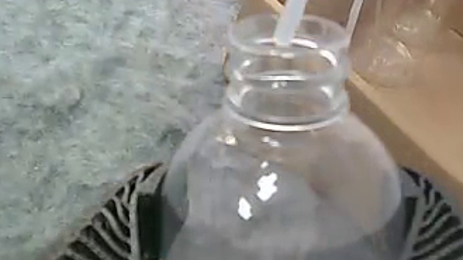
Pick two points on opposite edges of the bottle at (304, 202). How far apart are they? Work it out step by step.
Actual span: about 4.3 cm
Edges: (162, 198), (401, 205)
Span in the image = sqrt((401 - 162)^2 + (205 - 198)^2) = 239 px
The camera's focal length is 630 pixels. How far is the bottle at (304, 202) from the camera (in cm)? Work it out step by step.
Depth = focal length * actual span / span in the image = 630 * 4.3 / 239 = 11.3 cm
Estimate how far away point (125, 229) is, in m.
0.107
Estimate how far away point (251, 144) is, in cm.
10.9
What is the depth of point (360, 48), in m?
0.314
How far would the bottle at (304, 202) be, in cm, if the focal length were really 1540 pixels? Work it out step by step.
Depth = focal length * actual span / span in the image = 1540 * 4.3 / 239 = 27.7 cm
